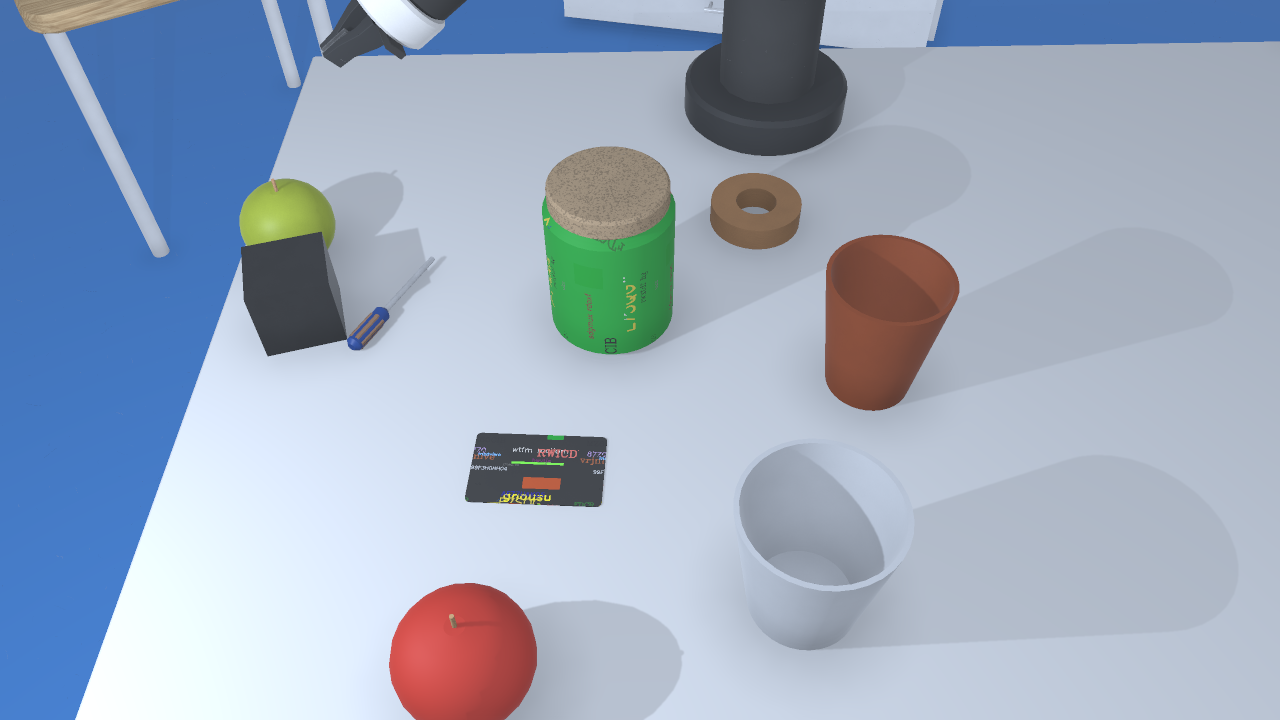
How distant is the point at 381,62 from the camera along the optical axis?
3.129 feet

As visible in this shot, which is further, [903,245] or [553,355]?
[553,355]

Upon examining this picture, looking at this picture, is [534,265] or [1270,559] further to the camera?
[534,265]

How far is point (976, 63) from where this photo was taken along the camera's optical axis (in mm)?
948

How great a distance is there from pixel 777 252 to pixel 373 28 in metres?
0.354

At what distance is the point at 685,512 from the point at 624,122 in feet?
1.352

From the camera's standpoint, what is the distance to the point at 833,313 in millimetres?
618

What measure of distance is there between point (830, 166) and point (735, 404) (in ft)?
0.910

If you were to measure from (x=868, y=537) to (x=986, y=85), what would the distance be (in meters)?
0.550

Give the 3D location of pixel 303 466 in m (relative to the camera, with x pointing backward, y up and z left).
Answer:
(-0.639, -0.069, 0.217)

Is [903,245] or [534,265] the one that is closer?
[903,245]

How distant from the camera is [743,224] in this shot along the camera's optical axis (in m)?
0.766

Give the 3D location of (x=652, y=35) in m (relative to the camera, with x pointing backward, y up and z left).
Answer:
(-2.228, 0.728, -0.028)

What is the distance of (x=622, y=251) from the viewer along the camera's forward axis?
24.55 inches

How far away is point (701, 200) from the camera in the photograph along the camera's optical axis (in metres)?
0.815

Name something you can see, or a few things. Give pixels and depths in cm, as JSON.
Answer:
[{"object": "card", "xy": [537, 470], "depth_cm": 63.5}, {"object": "cup", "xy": [886, 292], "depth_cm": 66.7}]

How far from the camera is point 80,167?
1.918 m

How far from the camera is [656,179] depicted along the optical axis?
0.638 metres
